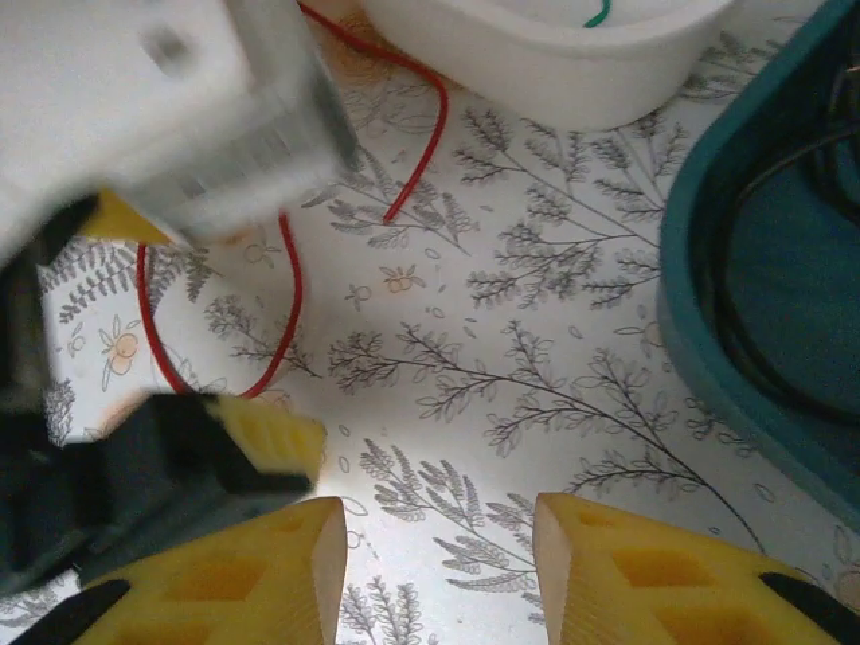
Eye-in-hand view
To center on the teal tray @ 796,255, the arm must translate right.
Ignoring sideways offset, the teal tray @ 796,255 is ahead of the fingertips along the gripper's pointing direction by 96 millimeters.
In image space, the end effector points at the teal tray @ 796,255 after moving up.
